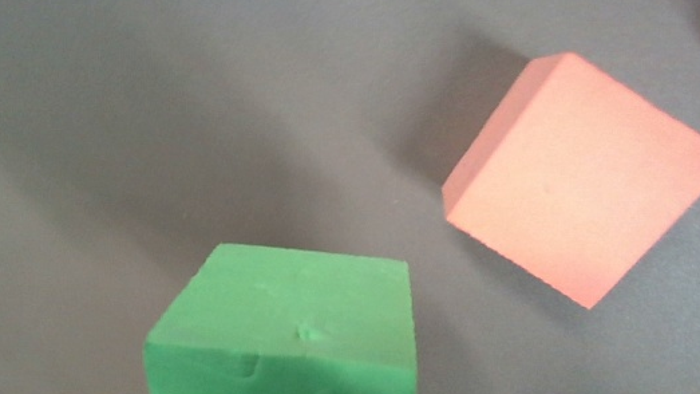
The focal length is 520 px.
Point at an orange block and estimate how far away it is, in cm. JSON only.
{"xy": [578, 172], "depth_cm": 16.1}
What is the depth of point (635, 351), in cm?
23.6
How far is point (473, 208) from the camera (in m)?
0.171
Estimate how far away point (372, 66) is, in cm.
21.6
